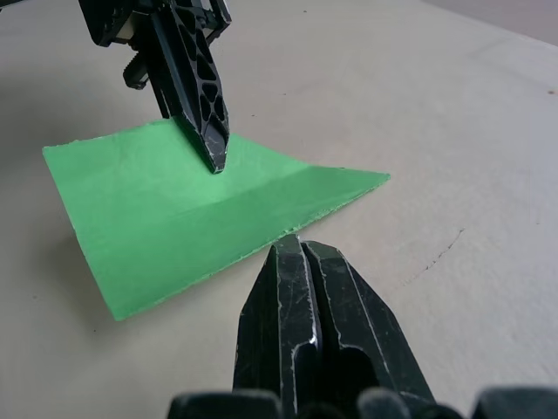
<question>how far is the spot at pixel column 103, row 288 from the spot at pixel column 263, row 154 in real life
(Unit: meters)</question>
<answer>0.101 meters</answer>
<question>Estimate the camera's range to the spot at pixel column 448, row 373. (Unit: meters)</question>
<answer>0.121 meters</answer>
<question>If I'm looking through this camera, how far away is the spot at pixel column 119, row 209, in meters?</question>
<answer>0.138 meters</answer>
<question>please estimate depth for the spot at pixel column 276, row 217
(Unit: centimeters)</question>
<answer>16.3 centimeters</answer>
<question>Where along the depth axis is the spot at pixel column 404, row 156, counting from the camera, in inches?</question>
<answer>7.6 inches</answer>
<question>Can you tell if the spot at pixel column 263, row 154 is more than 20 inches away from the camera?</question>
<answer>No</answer>
